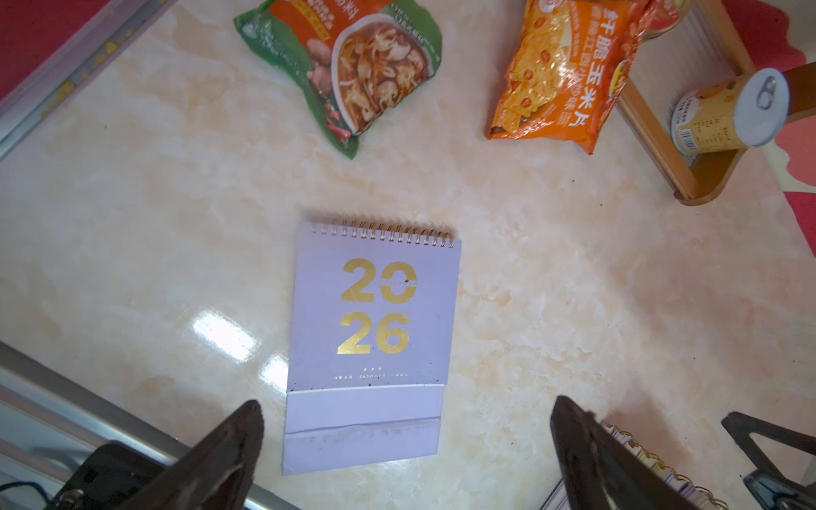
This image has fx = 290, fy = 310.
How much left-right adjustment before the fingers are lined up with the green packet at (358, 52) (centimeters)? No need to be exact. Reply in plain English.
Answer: Seen from the wrist camera, the green packet at (358, 52) is offset from the fingertips by 4 cm left.
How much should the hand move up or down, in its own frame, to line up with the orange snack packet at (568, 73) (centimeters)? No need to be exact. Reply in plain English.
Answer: The up/down offset of the orange snack packet at (568, 73) from the tool axis, in the gripper's frame, is 10 cm up.
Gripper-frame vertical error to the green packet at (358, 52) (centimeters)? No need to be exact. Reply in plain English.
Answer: The up/down offset of the green packet at (358, 52) from the tool axis, in gripper coordinates, is 12 cm up.
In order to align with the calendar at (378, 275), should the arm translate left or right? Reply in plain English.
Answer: The lateral correction needed for the calendar at (378, 275) is to the left.
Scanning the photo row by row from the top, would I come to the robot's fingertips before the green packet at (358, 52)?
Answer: No.
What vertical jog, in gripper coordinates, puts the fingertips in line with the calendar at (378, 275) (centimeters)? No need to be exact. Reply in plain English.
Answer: For the arm to point straight at the calendar at (378, 275), its up/down shift in the gripper's frame is 5 cm down.
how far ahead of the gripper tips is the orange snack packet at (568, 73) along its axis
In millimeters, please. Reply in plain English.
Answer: Ignoring sideways offset, the orange snack packet at (568, 73) is ahead of the fingertips along the gripper's axis by 230 mm.
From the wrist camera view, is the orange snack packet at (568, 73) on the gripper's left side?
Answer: no
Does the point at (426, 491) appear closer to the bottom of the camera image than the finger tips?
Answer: Yes.
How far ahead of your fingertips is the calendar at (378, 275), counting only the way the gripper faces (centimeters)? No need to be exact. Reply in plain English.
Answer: The gripper's remaining advance to be level with the calendar at (378, 275) is 16 cm.
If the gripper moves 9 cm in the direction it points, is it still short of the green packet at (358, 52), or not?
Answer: yes
